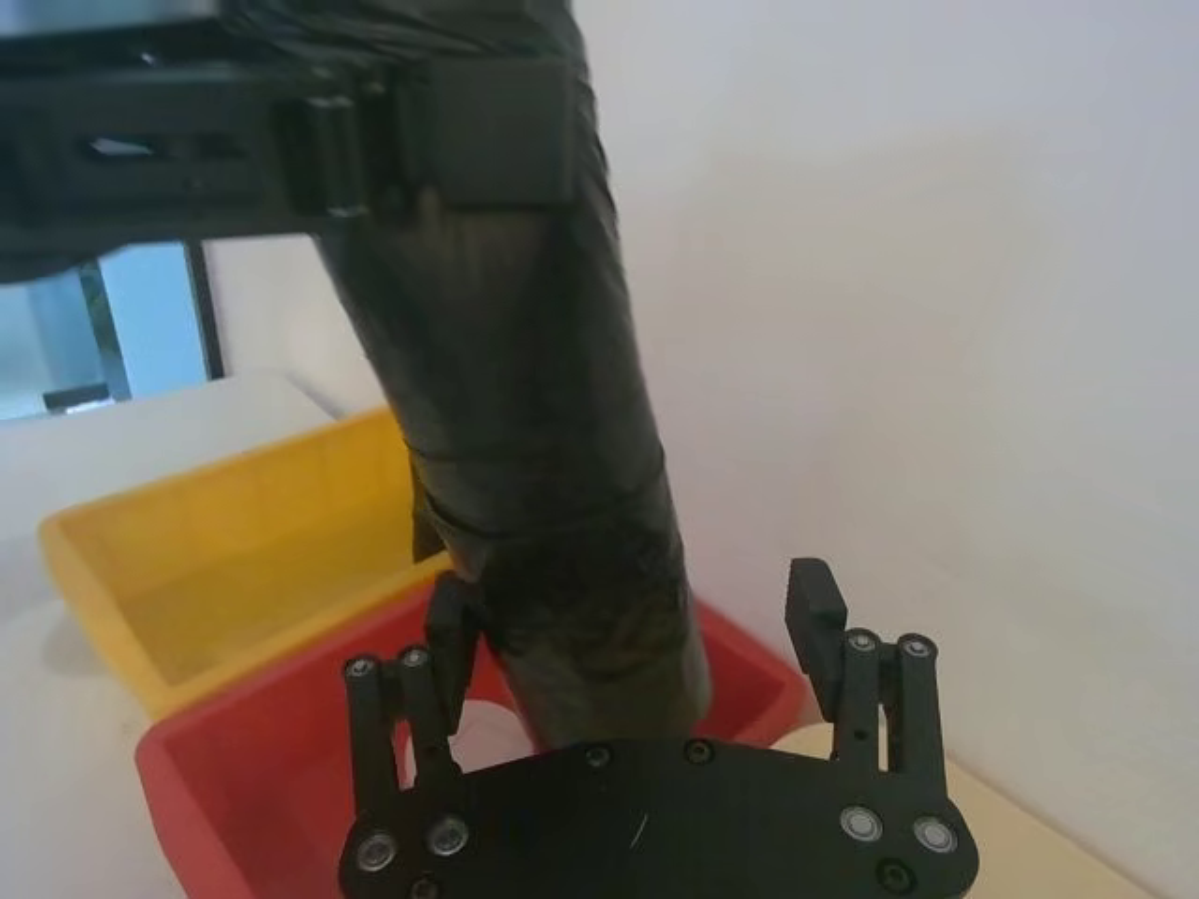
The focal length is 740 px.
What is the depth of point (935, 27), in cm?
23.8
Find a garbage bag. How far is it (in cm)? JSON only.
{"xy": [489, 313], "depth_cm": 11.4}
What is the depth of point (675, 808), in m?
0.108
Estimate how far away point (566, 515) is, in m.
0.139
